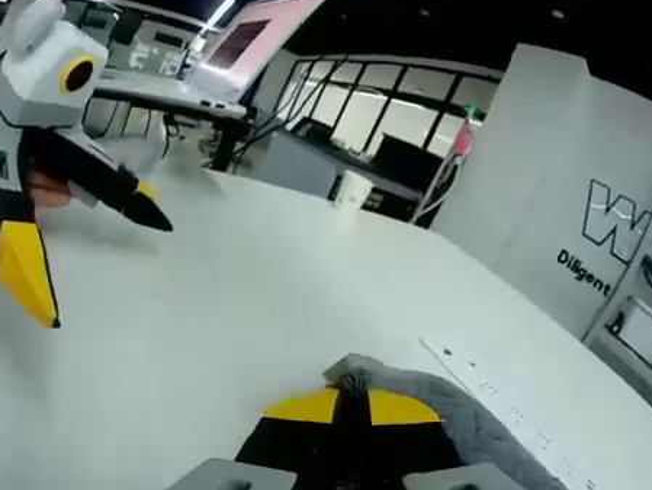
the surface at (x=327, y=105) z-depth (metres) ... 5.526
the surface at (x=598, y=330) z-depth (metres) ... 1.166
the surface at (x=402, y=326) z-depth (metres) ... 0.321
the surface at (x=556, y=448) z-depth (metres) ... 0.190
